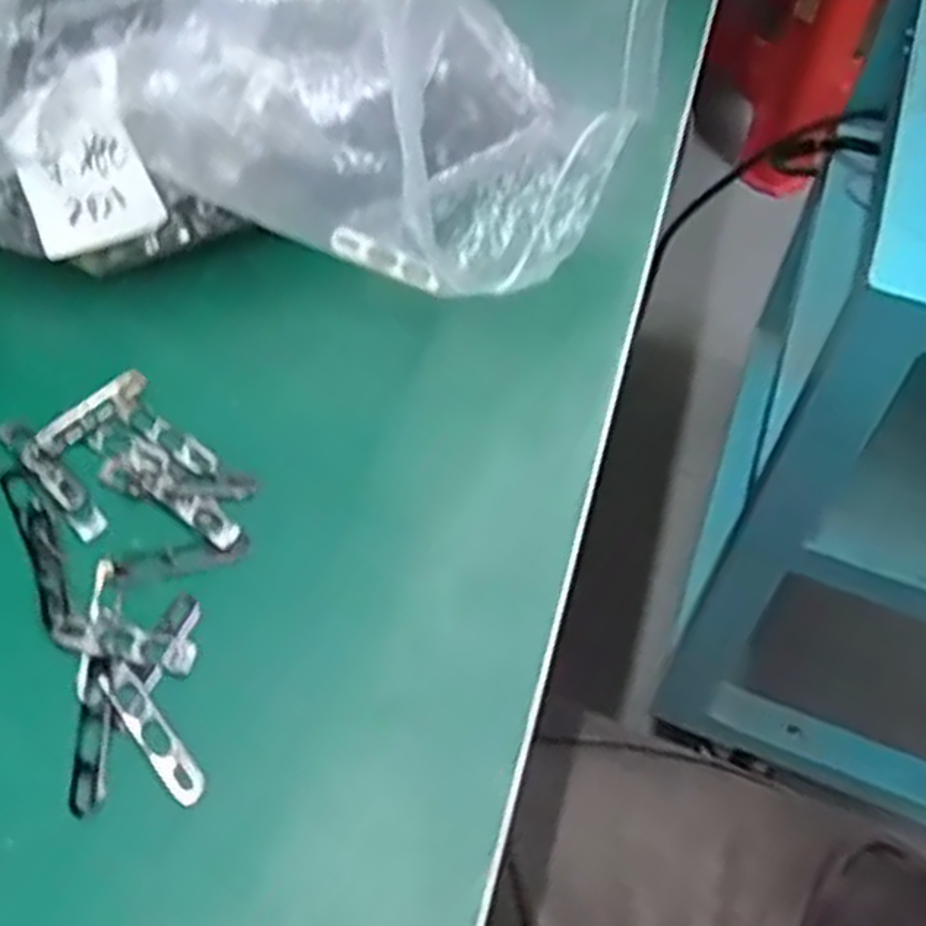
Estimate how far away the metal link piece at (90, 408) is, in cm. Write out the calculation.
Edges: (42, 451), (146, 379)
Real size ~ 4.4 cm
Size in the image = sqrt((146 - 42)**2 + (451 - 379)**2) = 126 px
Focal length ~ 1080 px
Depth = focal length * real size / size in the image = 1080 * 4.4 / 126 = 37.7 cm
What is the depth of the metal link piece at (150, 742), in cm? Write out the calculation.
Edges: (107, 669), (195, 805)
Real size ~ 4.6 cm
Size in the image = sqrt((195 - 107)**2 + (805 - 669)**2) = 162 px
Depth = focal length * real size / size in the image = 1080 * 4.6 / 162 = 30.7 cm
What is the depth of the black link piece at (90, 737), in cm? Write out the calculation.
Edges: (98, 657), (86, 818)
Real size ~ 4.5 cm
Size in the image = sqrt((98 - 86)**2 + (818 - 657)**2) = 161 px
Depth = focal length * real size / size in the image = 1080 * 4.5 / 161 = 30.2 cm
